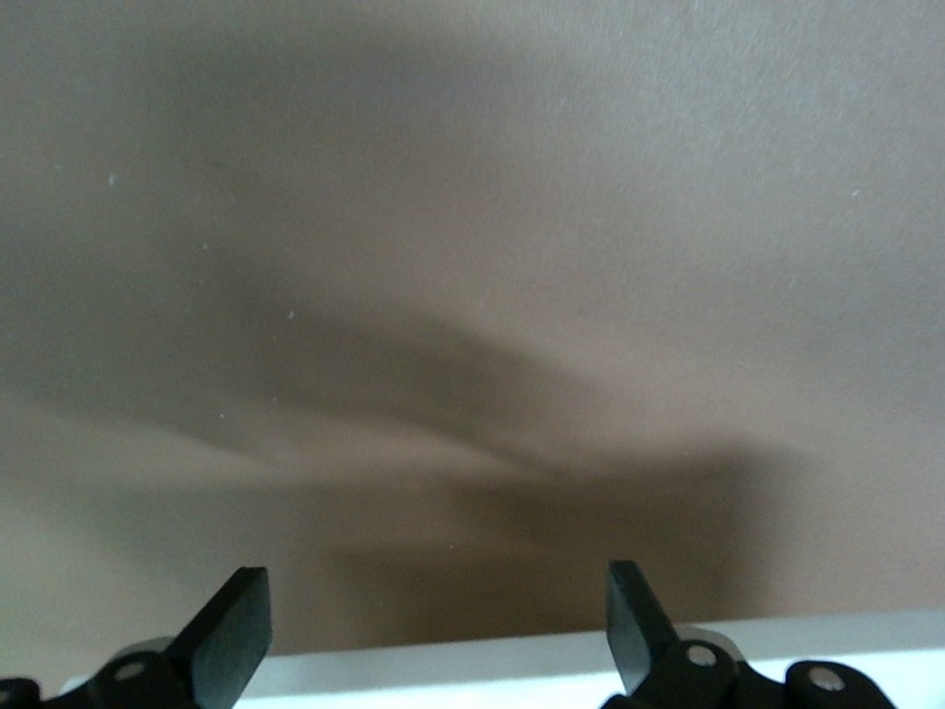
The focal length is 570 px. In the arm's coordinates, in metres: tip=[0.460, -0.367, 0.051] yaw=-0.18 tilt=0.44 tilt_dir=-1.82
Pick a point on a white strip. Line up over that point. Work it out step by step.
White strip: pixel (445, 663)
Spot straight below the gripper: (452, 453)
Gap right in the image ≈ 0.002 m
Gap up in the image ≈ -0.017 m
Image right, in the arm's axes = (cos(yaw), sin(yaw)) = (cos(-0.18), sin(-0.18)) = (0.984, -0.179)
Image up, in the arm's axes = (-sin(yaw), cos(yaw)) = (0.179, 0.984)
Move = gap right × image right + gap up × image up = 0.002 × (0.984, -0.179) + (-0.017) × (0.179, 0.984) = (-0.001, -0.017) m
Target = tip + move = (0.460, -0.367) + (-0.001, -0.017) = (0.459, -0.384) m
Distance to move = √((-0.001)² + (-0.017)²) = 0.017 m
Lined up before the move (within 0.02 m)? 0.017 < 0.02, so yes
